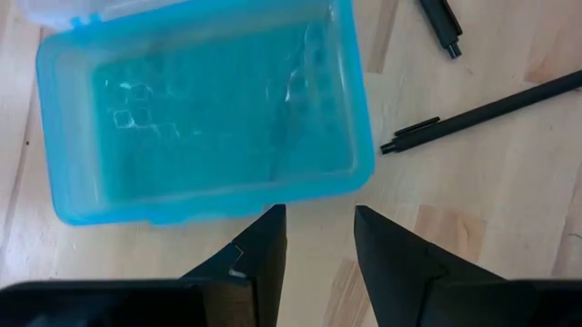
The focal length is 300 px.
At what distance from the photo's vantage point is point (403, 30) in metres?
0.198

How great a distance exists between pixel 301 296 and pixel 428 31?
20.2 centimetres

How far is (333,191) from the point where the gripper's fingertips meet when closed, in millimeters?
90

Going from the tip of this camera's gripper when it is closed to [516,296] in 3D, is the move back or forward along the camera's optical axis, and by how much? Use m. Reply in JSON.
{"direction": "back", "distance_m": 0.072}

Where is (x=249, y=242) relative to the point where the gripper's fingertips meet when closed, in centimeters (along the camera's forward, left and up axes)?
(-3.5, 2.1, 0.0)

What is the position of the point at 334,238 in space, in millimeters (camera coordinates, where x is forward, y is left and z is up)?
(204, -28, -50)

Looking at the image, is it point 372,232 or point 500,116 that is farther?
point 500,116

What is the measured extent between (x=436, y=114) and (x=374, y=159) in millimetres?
51

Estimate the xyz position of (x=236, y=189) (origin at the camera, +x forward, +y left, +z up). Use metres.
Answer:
(0.209, 0.040, -0.016)

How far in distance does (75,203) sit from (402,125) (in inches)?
9.29

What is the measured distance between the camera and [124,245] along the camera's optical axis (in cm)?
22.7

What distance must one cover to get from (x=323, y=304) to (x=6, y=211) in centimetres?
26.7

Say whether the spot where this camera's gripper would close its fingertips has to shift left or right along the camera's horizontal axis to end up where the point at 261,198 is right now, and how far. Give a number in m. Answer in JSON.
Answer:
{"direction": "left", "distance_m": 0.032}

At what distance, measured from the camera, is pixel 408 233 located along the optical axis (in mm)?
81

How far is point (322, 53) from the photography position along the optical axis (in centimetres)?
20.5

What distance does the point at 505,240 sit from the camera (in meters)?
0.188

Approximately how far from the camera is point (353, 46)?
20.2 cm

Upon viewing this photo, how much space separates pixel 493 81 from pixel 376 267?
0.173 metres

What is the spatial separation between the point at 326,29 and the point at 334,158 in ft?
0.297

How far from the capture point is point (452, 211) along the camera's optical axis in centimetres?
19.3

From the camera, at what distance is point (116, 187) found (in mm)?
221

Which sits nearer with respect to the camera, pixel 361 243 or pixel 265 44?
pixel 361 243

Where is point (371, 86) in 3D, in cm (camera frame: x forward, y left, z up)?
(20.1, -5.3, 5.5)

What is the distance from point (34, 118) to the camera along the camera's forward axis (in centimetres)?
23.8

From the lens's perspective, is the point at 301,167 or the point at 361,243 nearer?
the point at 361,243
